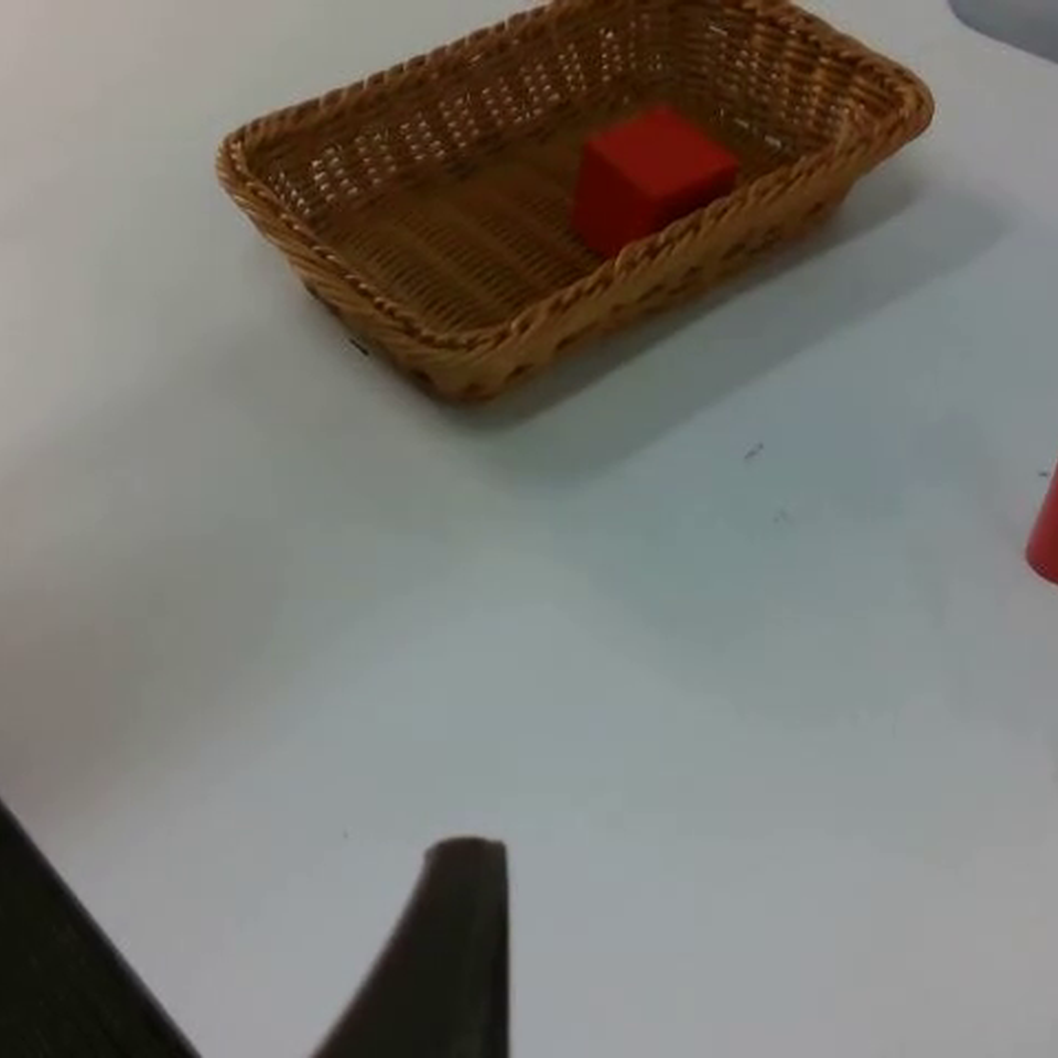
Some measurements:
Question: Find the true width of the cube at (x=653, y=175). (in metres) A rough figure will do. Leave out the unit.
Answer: 0.07

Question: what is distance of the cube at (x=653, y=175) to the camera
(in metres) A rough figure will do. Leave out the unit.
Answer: 0.58

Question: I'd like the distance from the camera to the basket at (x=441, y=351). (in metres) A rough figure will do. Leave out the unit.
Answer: 0.52

